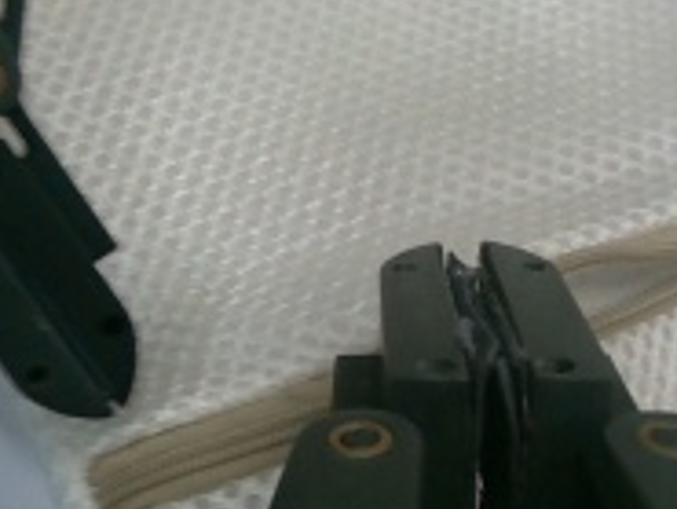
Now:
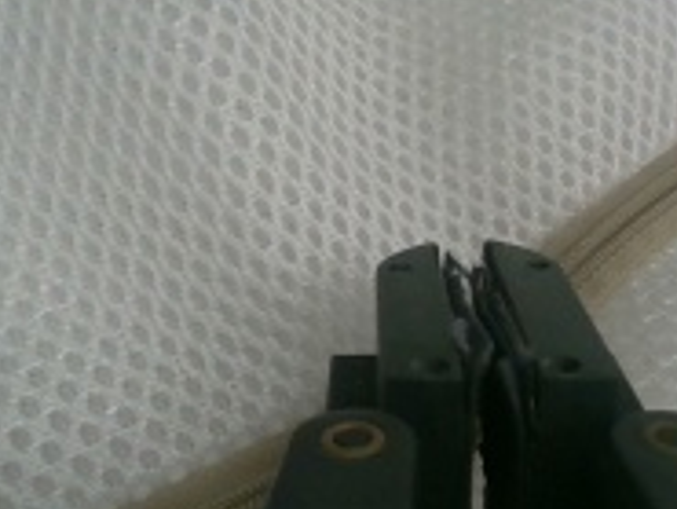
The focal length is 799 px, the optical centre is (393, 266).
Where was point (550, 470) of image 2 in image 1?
on the gripper
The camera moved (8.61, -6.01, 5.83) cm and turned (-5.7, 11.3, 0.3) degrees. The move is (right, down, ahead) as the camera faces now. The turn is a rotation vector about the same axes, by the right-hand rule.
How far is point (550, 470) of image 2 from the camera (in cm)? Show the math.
Match in image 1: it moves with the camera, so can't triangulate
Depth by eye ≈ 7.7 cm
